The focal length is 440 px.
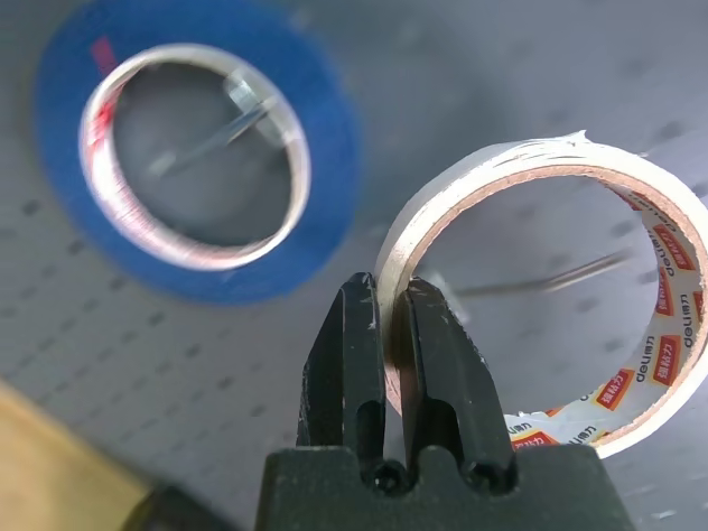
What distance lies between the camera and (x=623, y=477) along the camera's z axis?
9.00 inches

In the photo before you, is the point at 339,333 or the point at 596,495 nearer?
the point at 596,495

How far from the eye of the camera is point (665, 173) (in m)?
0.110

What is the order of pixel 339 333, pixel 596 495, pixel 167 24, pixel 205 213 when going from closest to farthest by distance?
pixel 596 495 < pixel 339 333 < pixel 167 24 < pixel 205 213

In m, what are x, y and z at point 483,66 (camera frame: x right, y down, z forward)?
(0.042, -0.065, 0.144)

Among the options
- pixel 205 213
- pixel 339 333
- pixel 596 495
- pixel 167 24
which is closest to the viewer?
pixel 596 495

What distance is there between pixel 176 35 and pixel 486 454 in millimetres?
147

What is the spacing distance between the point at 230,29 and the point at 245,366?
15.6cm

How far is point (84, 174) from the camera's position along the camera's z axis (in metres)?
0.169

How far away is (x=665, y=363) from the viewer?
5.23 inches

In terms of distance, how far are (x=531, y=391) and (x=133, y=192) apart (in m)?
0.197

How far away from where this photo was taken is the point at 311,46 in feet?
0.471

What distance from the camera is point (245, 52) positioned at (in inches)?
5.56

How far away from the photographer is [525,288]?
0.182 meters

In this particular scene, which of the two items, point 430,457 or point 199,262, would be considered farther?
point 199,262

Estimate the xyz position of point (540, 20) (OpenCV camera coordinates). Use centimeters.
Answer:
(5.7, -7.5, 13.5)

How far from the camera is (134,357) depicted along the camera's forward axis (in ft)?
0.781

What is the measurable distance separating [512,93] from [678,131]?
55 millimetres

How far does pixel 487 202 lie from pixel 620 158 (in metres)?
0.062

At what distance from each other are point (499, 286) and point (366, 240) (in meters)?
0.058

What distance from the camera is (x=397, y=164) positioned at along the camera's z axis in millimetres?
164

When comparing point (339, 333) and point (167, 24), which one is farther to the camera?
point (167, 24)

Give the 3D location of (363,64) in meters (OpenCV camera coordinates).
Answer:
(0.003, -0.068, 0.148)
